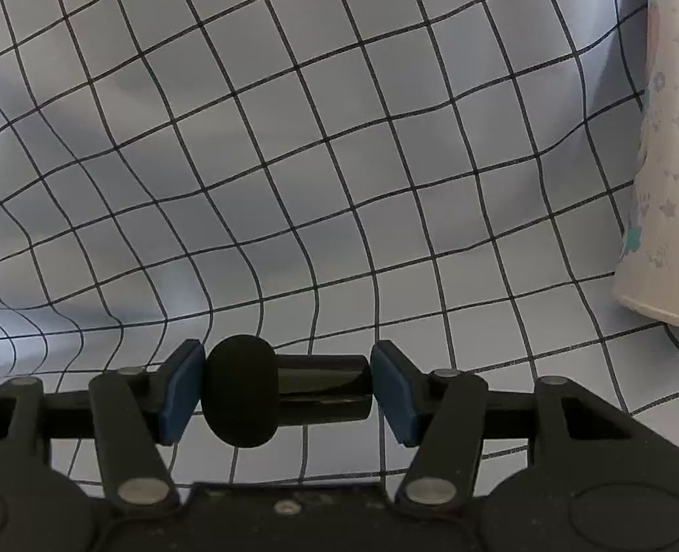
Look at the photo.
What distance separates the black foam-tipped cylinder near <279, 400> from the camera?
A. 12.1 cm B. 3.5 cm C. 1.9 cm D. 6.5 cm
A
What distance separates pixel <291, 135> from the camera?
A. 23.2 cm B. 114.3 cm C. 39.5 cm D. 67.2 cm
A
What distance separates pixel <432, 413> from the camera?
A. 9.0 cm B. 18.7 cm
A
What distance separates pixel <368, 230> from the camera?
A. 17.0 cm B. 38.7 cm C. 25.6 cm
C
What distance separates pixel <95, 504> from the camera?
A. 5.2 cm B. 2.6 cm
A
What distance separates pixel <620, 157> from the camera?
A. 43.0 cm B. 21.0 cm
B
